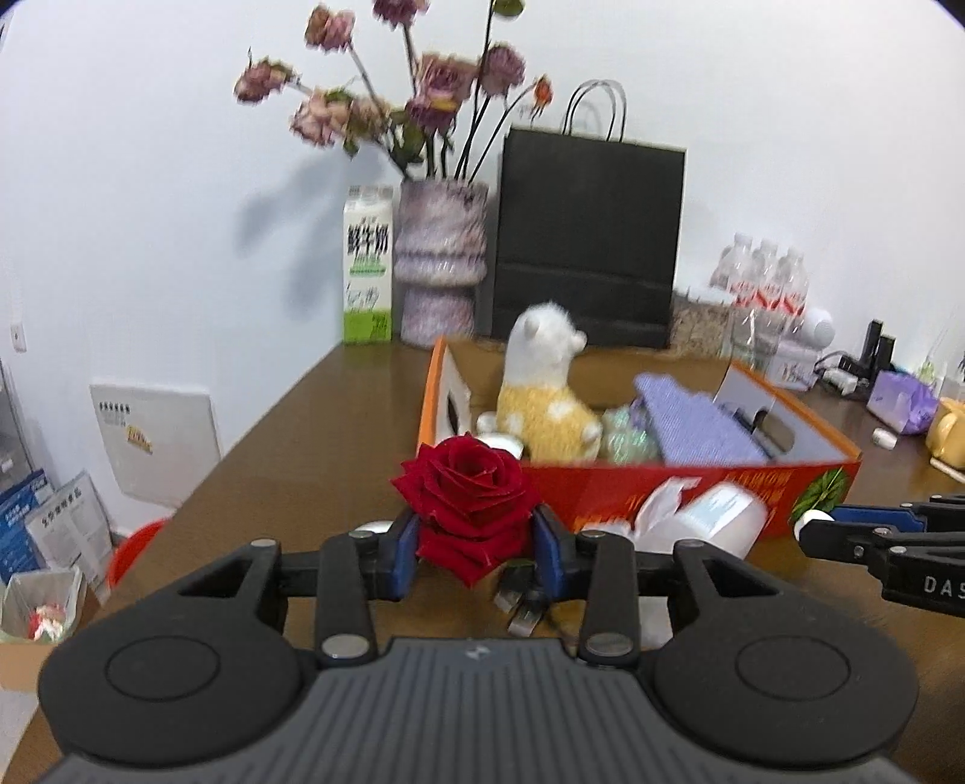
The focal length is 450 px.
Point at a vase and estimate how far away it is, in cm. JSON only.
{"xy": [440, 243], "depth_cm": 57.7}
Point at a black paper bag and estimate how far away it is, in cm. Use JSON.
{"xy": [588, 210], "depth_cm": 56.6}
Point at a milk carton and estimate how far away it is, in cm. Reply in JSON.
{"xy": [367, 322], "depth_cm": 65.3}
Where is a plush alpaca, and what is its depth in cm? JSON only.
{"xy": [537, 406], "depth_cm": 34.8}
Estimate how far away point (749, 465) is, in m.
0.240
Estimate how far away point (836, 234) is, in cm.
62.9
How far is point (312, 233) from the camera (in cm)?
69.8
